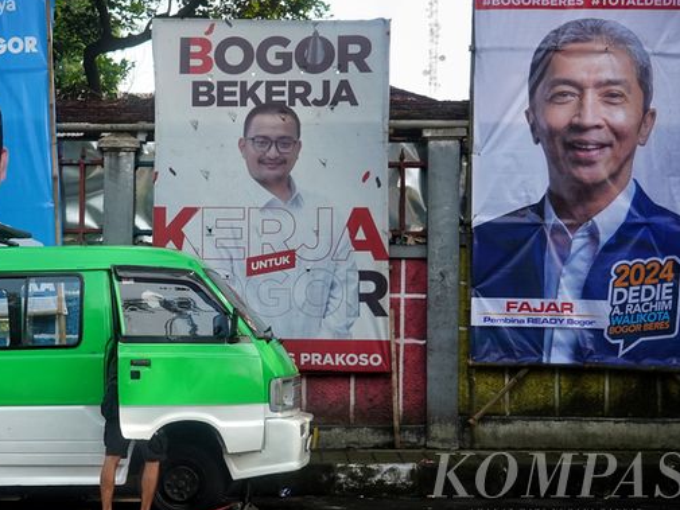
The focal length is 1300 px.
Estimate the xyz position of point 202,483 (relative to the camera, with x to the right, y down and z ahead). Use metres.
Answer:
(-0.99, 1.66, 9.41)

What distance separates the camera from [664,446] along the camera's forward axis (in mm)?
12525

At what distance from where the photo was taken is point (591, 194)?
12288 millimetres

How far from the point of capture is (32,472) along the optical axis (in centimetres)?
935

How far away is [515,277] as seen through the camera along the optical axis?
40.6ft

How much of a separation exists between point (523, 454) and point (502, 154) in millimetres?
2754

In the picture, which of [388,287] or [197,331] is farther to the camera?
[388,287]

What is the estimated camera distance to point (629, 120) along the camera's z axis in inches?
483

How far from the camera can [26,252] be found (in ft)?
31.4

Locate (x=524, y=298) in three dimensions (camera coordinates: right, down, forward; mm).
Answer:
(1711, 400, 12362)

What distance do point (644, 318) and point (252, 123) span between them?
4.06 meters

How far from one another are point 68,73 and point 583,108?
27.4m

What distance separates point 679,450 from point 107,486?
5.94 metres

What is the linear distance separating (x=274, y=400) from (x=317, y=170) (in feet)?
11.2

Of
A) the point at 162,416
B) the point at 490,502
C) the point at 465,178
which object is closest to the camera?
the point at 162,416

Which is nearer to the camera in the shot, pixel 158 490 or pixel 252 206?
pixel 158 490

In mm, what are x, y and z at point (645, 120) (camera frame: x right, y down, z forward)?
(2804, -1244, 12279)

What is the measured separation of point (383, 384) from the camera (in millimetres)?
12548

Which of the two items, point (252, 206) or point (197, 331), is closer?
point (197, 331)

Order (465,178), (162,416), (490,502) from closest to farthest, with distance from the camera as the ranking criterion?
(162,416) < (490,502) < (465,178)

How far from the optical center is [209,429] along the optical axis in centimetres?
934

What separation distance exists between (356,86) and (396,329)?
7.67 feet

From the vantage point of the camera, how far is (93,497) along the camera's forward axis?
10.4 meters
